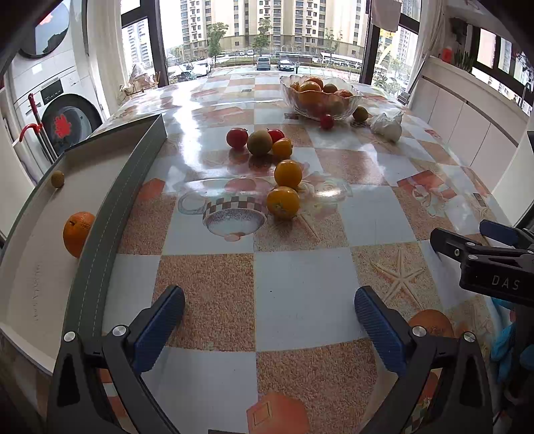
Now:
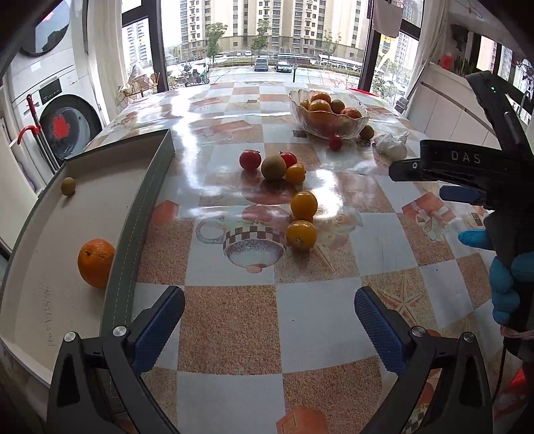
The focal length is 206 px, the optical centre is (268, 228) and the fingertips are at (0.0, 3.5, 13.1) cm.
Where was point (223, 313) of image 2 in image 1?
[196, 283]
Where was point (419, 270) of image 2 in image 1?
[418, 244]
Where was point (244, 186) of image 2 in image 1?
[230, 162]
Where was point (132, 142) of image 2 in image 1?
[125, 129]
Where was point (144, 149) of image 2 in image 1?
[138, 135]
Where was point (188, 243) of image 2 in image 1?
[170, 215]
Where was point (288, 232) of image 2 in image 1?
[268, 199]
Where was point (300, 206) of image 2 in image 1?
[284, 174]
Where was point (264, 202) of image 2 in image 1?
[249, 175]
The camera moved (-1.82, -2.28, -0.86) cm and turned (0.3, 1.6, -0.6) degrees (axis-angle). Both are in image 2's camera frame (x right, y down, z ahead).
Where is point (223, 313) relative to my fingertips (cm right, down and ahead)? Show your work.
In image 1: (196, 283)
Lens distortion: small
With the camera's turn undone = (196, 283) rotated by (-0.3, -1.6, 0.6) degrees = (189, 284)
Disparity in x = 189 − 223 = -34 px
Pixels from centre = 189 − 268 = -79 px
Depth = (focal length × move right − pixels from centre × move ahead) / disparity = (206 × (-1.82) − (-79) × (-0.86)) / (-34) = (-374.92 − 67.94) / (-34) = -442.86 / (-34) = 13.0 cm
Right of the camera ≈ -3.1 cm
Down from the camera ≈ 5.8 cm
Offset = (right, down, depth) − fingertips = (-3.1, 5.8, 13.0) − (0.0, 3.5, 13.1) = (-3.1, 2.3, -0.1) cm
Between the fingers? no
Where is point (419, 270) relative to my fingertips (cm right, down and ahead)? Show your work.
In image 1: (418, 244)
Lens distortion: too large to triangulate
Depth ≈ 14.6 cm
Right of the camera ≈ 13.5 cm
Down from the camera ≈ 3.7 cm
Offset = (right, down, depth) − fingertips = (13.5, 3.7, 14.6) − (0.0, 3.5, 13.1) = (13.5, 0.2, 1.5) cm
Between the fingers? no
